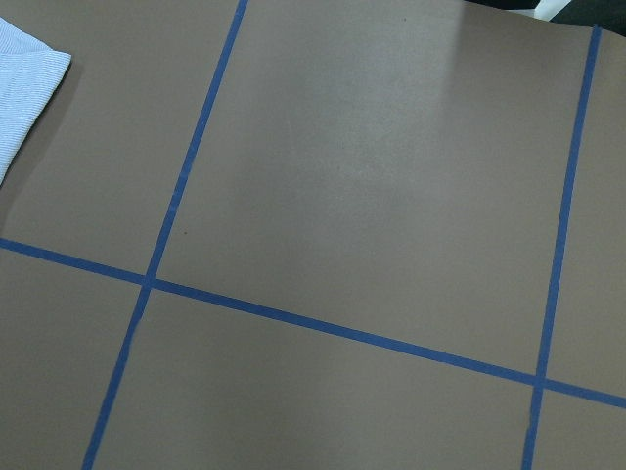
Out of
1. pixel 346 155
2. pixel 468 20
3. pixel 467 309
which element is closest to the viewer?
pixel 467 309

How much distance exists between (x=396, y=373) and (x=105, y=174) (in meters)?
0.363

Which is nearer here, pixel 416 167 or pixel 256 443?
pixel 256 443

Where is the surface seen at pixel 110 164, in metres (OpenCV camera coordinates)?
(-0.217, -0.074, 0.480)

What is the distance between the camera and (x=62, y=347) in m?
0.441

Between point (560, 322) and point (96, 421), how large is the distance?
18.31 inches

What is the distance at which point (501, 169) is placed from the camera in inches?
19.14

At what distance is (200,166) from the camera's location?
1.578ft

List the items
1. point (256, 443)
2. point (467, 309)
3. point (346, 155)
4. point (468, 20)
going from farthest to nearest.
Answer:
point (468, 20)
point (346, 155)
point (467, 309)
point (256, 443)

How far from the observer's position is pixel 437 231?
1.547 ft

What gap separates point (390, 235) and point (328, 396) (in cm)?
17.2

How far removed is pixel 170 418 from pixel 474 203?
1.226 ft

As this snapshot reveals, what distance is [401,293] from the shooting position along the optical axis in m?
0.458

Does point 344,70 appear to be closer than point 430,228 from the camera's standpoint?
No

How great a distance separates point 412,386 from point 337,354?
78mm

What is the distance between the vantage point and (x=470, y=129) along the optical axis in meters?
0.495

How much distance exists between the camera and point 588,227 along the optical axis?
475 mm

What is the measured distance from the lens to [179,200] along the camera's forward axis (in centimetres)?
47.3

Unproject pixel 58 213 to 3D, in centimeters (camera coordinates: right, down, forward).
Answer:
(-26.5, -2.0, 46.8)

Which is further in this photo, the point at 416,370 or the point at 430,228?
the point at 430,228

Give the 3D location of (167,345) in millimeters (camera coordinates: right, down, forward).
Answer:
(-144, 109, 444)

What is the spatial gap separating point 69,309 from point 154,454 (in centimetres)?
16.3

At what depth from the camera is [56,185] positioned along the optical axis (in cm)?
47.4
